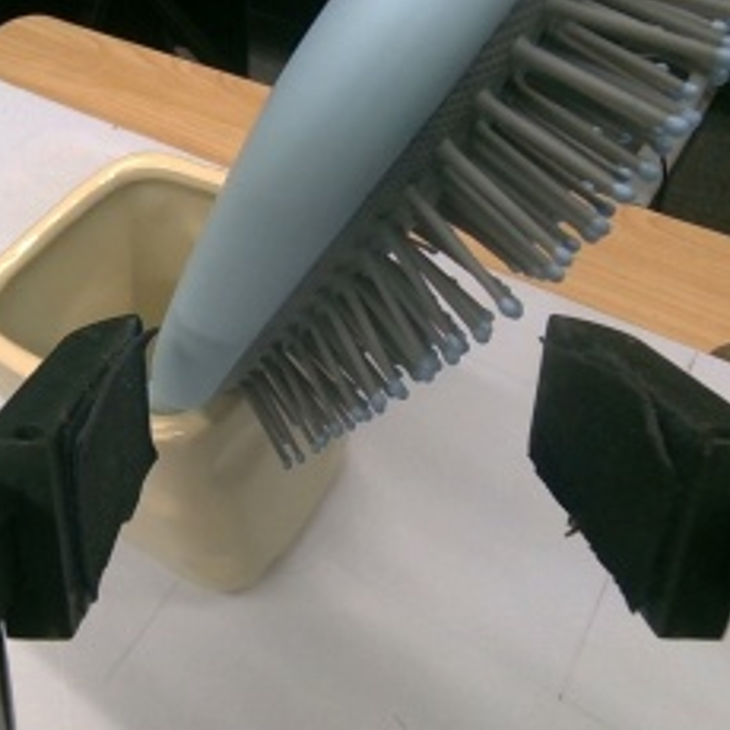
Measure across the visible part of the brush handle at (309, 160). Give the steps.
Real size ≈ 1.4 cm
Opposite edges: (257, 120), (360, 199)
Size in the image = √((360 - 257)² + (199 - 120)²) = 130 px
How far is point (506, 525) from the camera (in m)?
0.238
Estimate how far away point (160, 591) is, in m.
0.232
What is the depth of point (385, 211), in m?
0.077
